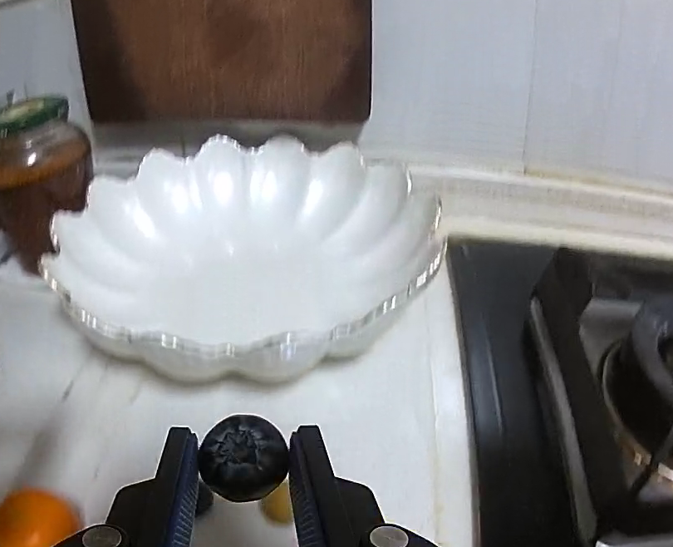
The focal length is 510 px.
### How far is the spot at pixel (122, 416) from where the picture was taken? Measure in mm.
approximately 285 mm

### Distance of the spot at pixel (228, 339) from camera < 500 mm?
yes

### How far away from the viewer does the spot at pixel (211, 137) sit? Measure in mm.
approximately 483 mm

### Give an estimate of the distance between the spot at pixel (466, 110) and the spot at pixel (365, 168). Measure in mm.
approximately 115 mm

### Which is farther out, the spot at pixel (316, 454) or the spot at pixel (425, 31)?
the spot at pixel (425, 31)

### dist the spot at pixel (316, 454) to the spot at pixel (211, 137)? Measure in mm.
approximately 433 mm

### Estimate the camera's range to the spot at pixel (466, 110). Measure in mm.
approximately 452 mm

